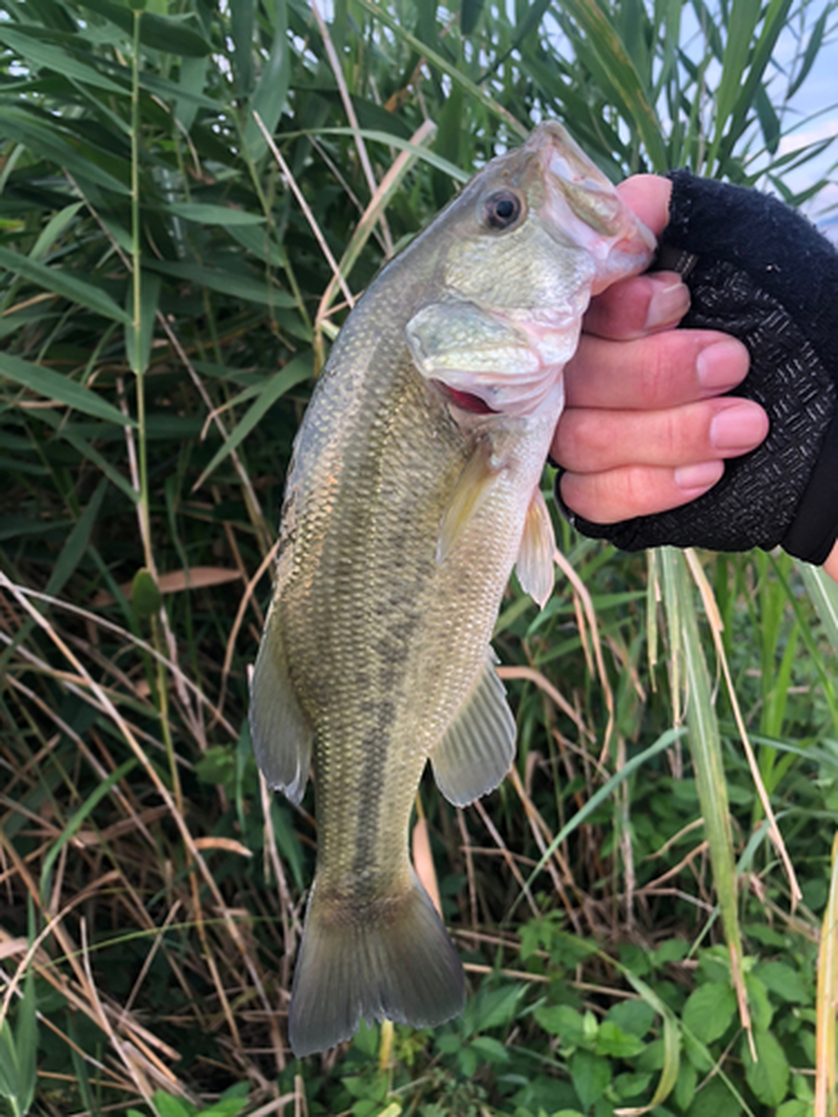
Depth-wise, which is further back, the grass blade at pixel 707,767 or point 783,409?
the grass blade at pixel 707,767
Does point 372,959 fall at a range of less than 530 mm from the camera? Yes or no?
yes
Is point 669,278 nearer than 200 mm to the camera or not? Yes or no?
no
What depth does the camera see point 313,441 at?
299 mm
